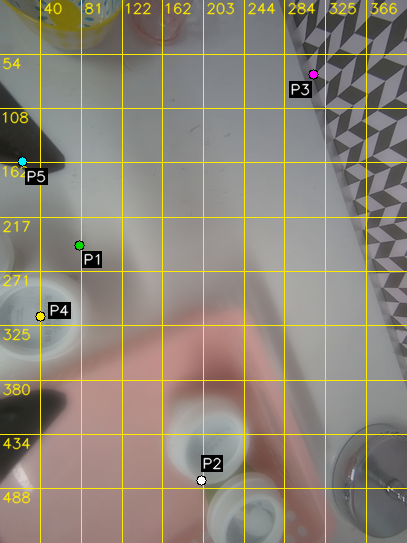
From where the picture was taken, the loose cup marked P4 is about 17.5 centimetres away.
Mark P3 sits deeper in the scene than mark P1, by 9.9 centimetres.
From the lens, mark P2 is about 20.4 centimetres away.
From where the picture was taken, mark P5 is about 8.0 centimetres away.
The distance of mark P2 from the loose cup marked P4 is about 19.1 centimetres.
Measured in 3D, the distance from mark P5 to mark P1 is 17.7 centimetres.
